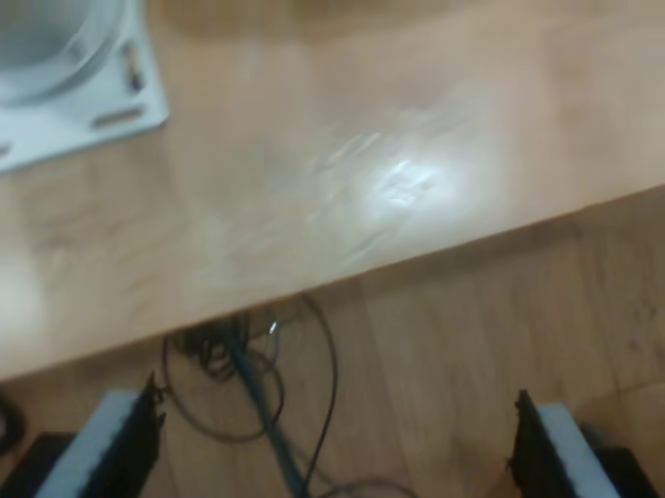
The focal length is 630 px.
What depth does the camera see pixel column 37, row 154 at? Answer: 36.6 cm.
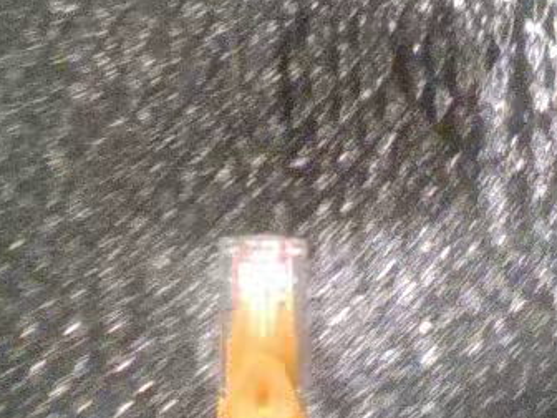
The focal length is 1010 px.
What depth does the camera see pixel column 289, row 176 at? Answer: 28.0 cm.
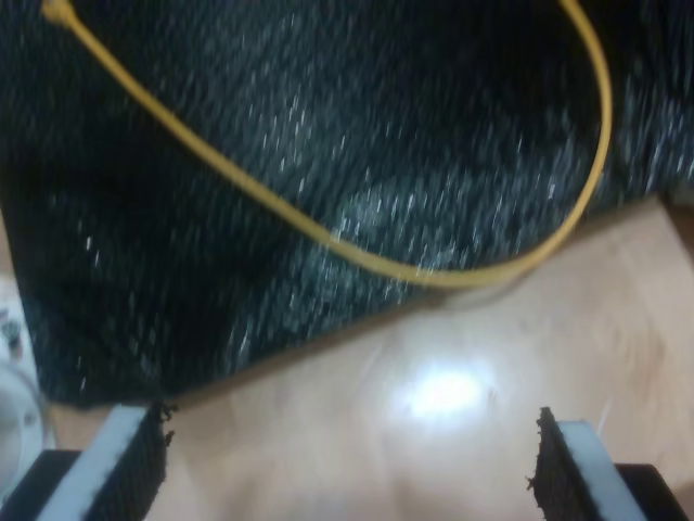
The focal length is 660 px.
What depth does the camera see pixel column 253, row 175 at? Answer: 45.0 cm.
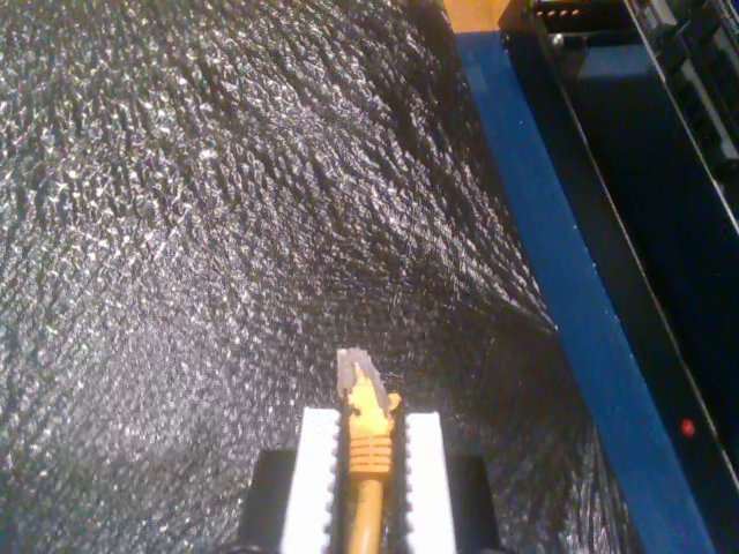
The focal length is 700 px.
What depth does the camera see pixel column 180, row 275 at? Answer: 40.4 cm.
